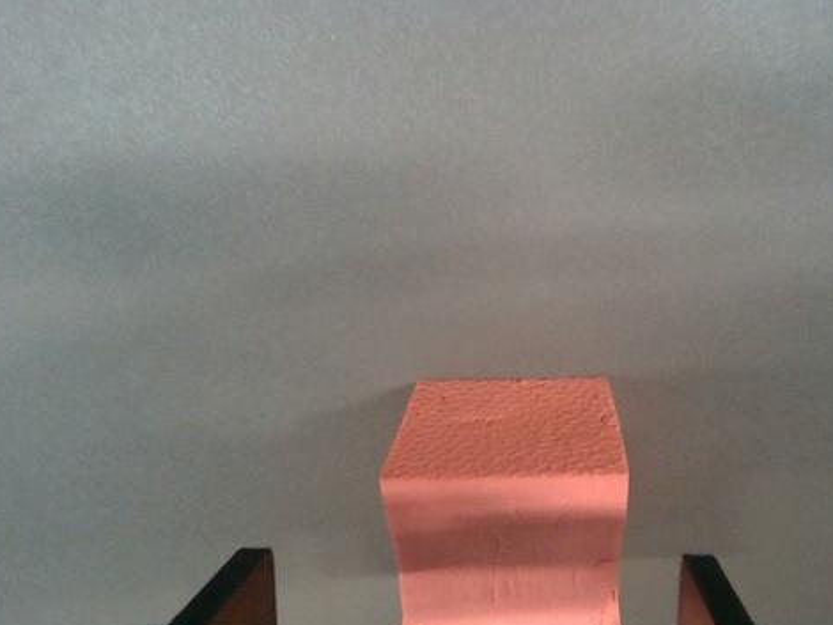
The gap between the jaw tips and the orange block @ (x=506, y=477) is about 31 mm.
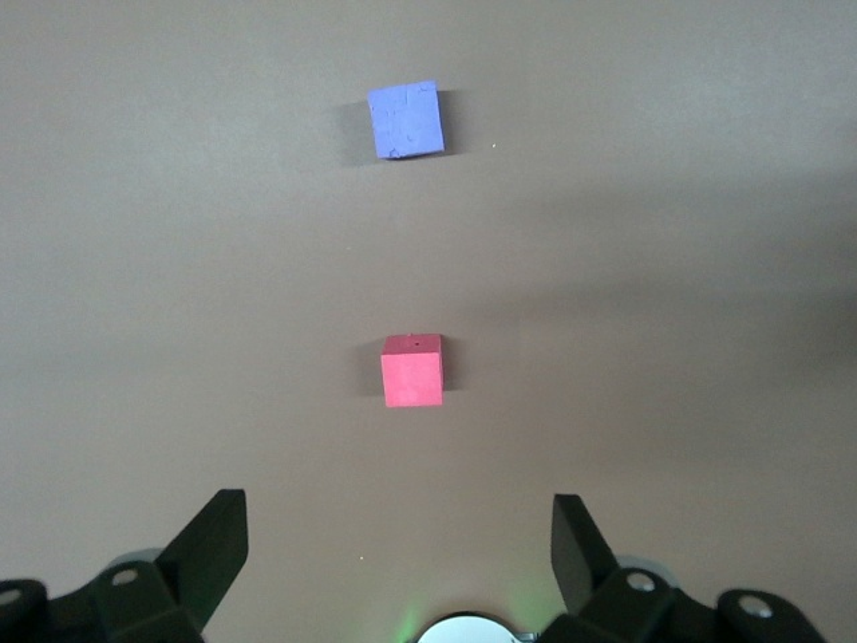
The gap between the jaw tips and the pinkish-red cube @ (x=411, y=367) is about 370 mm.
